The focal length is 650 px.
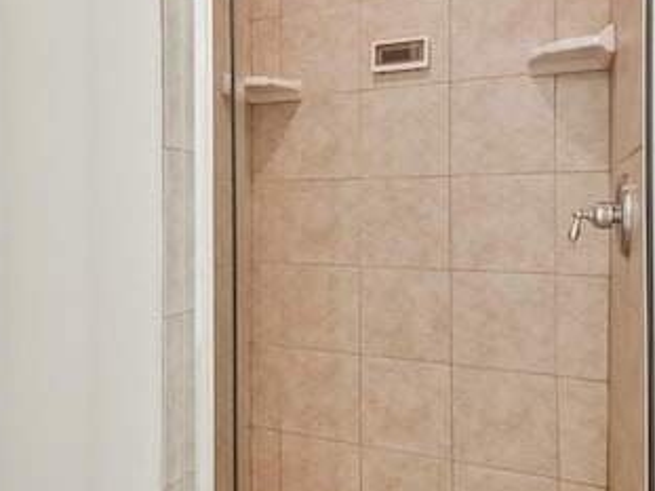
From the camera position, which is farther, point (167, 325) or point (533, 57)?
point (533, 57)

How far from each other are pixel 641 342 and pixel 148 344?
0.73 metres

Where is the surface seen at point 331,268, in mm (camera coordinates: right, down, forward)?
(9, 75, 2183)

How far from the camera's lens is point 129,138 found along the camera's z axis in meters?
1.02

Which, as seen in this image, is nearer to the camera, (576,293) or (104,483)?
(104,483)

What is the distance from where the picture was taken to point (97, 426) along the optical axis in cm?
101

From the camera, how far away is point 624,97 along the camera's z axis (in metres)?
1.31

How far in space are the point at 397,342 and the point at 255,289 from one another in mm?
541

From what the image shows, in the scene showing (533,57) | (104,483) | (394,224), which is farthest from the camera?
(394,224)

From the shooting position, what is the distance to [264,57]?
7.36 feet

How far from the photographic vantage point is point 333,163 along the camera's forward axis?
216 centimetres

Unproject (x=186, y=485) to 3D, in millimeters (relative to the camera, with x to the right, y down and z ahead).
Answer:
(-240, 403, 1095)

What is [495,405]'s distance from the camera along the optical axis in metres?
1.99

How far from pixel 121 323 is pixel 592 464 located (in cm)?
144

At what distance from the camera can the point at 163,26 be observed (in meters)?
1.03

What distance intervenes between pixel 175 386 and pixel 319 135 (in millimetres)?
1271

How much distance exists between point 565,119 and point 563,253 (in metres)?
0.38

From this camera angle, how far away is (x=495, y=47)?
193cm

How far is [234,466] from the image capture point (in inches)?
46.9

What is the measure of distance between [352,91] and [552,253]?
0.80 metres

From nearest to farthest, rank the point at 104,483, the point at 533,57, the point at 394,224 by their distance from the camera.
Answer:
the point at 104,483 → the point at 533,57 → the point at 394,224

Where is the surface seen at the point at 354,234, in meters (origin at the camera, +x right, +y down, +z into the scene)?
(0.08, -0.04, 2.15)
